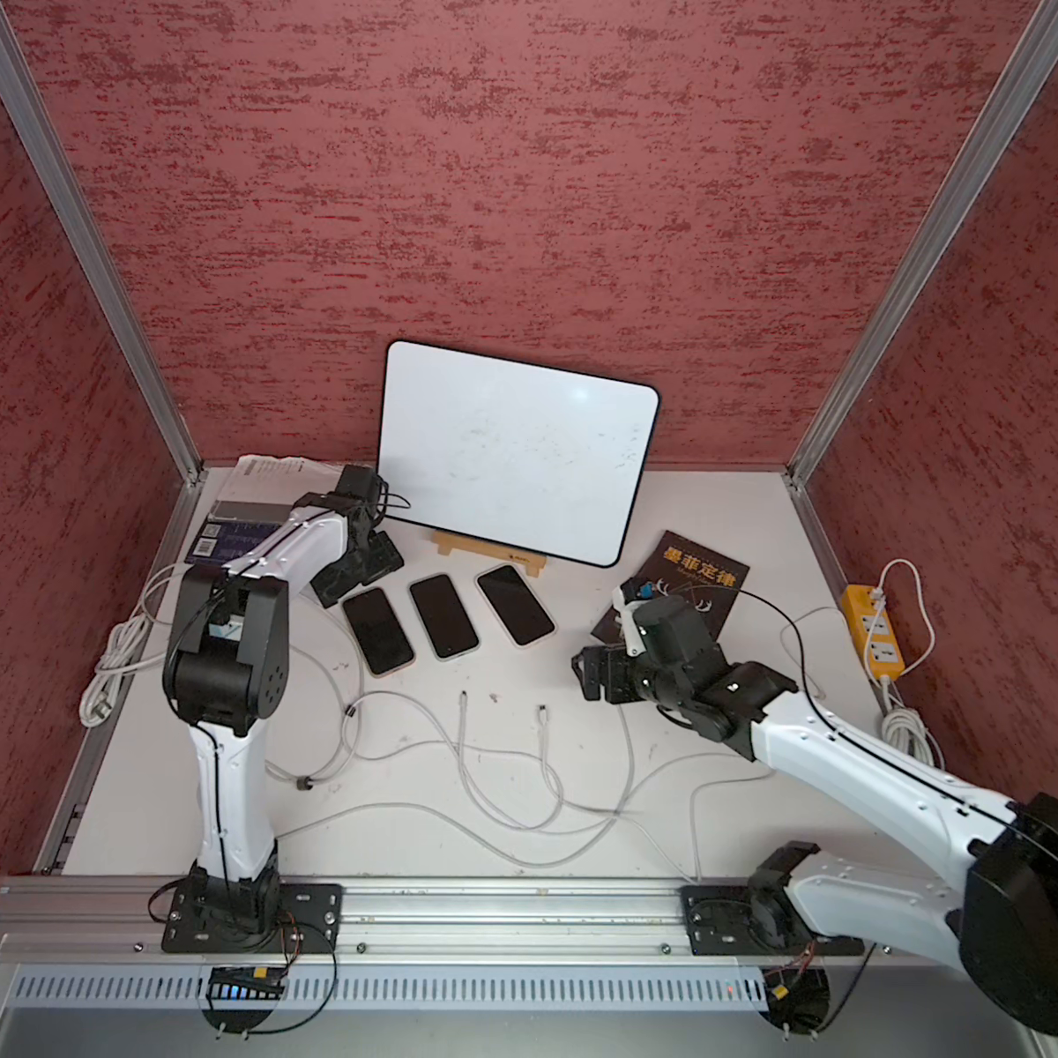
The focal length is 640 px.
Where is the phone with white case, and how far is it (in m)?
(449, 630), 0.995 m
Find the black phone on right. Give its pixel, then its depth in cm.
(521, 614), 101.3 cm
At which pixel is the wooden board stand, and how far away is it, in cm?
(448, 541), 107.0 cm
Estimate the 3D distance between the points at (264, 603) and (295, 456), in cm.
71.8
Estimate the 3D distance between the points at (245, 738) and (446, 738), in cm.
37.5
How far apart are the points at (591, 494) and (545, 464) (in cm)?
8.3
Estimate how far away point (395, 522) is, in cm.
108.4
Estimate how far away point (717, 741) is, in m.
0.60
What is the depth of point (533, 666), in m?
0.98
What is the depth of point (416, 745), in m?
0.88
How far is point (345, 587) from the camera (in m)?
0.91
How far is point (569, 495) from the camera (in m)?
0.97
